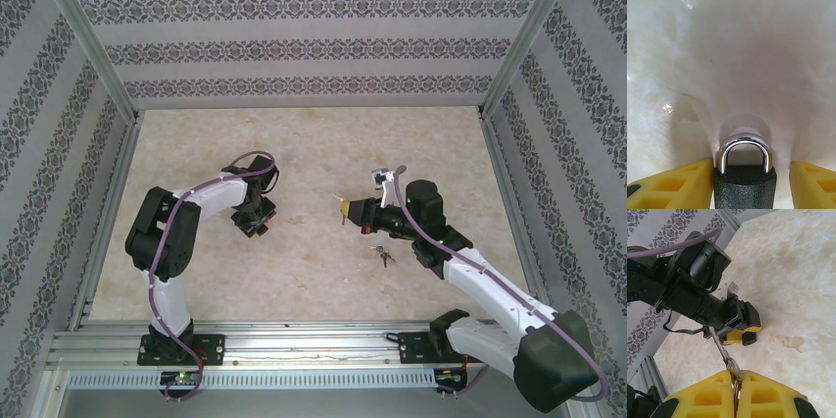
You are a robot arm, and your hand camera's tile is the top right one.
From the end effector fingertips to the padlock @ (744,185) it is 13 millimetres.
